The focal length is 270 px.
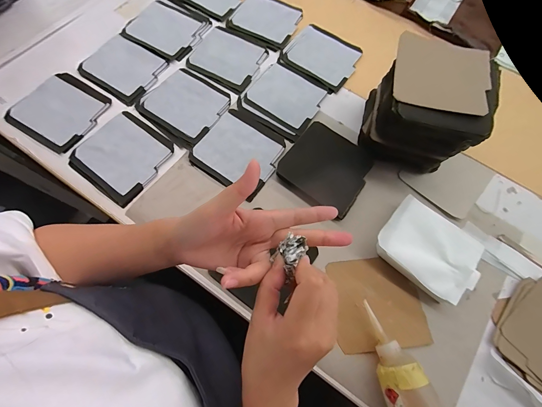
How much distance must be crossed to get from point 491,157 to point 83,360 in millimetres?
641

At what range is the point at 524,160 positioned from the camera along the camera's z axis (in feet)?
1.586

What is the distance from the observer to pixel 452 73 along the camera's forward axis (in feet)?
1.245

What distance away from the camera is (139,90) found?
0.512 meters

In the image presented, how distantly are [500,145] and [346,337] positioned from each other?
0.437m

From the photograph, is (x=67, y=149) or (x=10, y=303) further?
(x=67, y=149)

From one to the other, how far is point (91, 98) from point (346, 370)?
24.44 inches

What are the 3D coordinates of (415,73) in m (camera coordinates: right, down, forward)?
(0.202, -0.182, 0.380)

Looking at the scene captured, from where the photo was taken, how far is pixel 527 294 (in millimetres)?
413

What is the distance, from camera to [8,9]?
55.3 cm

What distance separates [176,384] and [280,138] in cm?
38.9

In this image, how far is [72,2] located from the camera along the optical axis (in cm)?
58.2

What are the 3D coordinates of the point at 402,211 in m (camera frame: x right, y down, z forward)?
(0.203, 0.012, 0.420)

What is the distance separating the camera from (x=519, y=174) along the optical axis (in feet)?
1.579

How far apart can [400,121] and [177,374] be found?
0.400 m

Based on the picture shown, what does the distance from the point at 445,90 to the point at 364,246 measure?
25.0 cm

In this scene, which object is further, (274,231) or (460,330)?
(460,330)

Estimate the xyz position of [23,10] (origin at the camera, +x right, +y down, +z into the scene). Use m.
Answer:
(-0.513, -0.400, 0.565)

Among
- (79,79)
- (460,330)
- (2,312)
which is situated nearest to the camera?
(2,312)

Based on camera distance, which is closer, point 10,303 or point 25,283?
point 10,303

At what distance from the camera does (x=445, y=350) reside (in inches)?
15.20

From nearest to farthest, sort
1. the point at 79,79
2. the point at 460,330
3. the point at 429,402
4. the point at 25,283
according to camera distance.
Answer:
the point at 25,283 → the point at 429,402 → the point at 460,330 → the point at 79,79

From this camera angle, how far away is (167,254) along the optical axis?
28.2 cm
